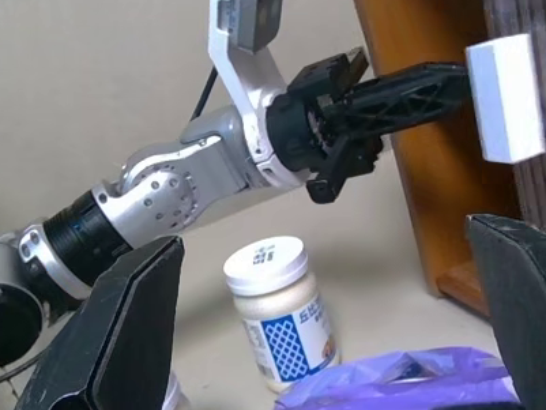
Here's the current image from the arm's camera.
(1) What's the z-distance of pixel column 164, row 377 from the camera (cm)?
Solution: 9.2 cm
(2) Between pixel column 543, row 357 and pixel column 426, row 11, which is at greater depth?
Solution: pixel column 426, row 11
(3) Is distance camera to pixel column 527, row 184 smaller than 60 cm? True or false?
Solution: true
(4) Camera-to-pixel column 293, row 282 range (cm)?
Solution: 32.8 cm
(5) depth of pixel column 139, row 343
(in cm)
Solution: 8.1 cm
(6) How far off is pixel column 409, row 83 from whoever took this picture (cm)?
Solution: 29.0 cm
